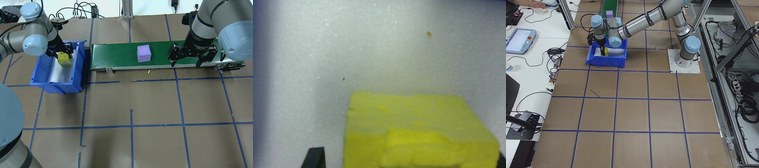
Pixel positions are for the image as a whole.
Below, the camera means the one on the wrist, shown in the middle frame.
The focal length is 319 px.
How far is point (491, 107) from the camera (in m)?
0.19
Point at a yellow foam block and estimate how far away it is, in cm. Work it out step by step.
Position in the image: (419, 154)
Edge pixels: (343, 150), (499, 157)
Size in pixels = sqrt((499 - 343)^2 + (157 - 150)^2) = 156 px
Actual size ≈ 6.1 cm
Distance from the camera = focal length * actual size / size in pixels = 319 * 6.1 / 156 = 12.5 cm
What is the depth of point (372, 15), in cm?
17.8
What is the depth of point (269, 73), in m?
0.18
